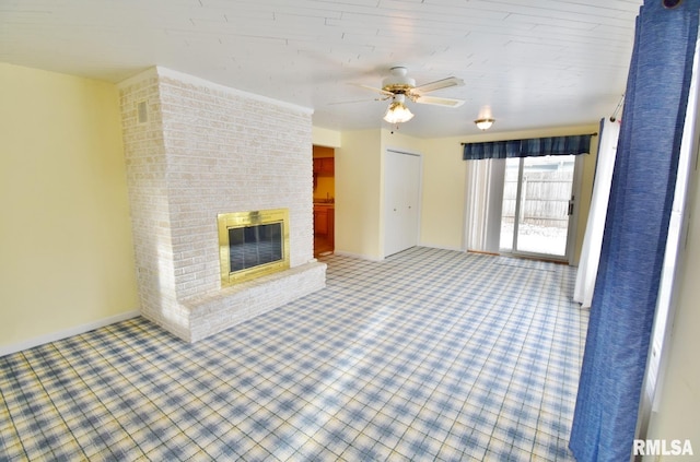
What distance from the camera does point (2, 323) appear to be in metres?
2.49

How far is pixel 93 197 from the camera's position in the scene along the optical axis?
113 inches

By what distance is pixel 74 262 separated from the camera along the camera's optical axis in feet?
9.24

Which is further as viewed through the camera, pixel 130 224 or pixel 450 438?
pixel 130 224

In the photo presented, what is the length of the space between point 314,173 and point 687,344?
24.2 ft

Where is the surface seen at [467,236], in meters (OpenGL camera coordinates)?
(2.34, -0.11, -6.20)

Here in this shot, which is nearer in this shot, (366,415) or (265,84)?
(366,415)

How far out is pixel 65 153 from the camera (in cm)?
268

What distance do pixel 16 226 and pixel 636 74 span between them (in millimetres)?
4012

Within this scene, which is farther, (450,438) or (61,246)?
(61,246)

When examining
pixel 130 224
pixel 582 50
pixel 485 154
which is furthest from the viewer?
pixel 485 154

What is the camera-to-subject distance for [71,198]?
2.74 meters

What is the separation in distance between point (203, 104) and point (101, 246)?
5.48ft

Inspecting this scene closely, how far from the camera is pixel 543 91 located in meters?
3.06

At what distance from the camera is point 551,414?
196 centimetres

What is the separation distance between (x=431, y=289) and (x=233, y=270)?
2473 millimetres

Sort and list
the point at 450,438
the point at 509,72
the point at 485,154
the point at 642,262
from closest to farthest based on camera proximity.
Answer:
the point at 642,262
the point at 450,438
the point at 509,72
the point at 485,154

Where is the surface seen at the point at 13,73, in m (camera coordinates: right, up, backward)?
(-2.59, 1.21, -2.40)

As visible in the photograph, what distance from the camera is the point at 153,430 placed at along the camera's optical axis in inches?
70.4

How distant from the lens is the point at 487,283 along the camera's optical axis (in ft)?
14.4

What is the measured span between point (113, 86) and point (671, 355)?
4.28 metres

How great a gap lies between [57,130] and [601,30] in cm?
404

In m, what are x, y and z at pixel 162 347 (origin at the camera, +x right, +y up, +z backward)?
(-1.61, -1.00, -2.67)
